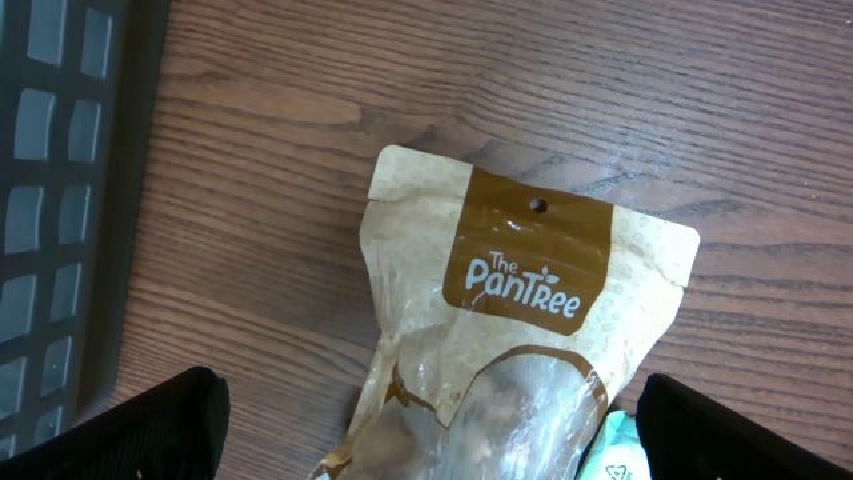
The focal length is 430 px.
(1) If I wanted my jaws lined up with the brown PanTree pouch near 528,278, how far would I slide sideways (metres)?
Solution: 0.043 m to the right, approximately.
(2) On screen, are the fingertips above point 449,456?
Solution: Yes.
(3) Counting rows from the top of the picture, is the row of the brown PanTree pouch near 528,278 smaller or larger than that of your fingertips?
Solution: The row number is smaller for the brown PanTree pouch near 528,278.
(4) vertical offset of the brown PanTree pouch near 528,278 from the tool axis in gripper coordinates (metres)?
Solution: Move the gripper 0.022 m down.
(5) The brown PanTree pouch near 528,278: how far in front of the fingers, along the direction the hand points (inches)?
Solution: That'd be 3.4 in.
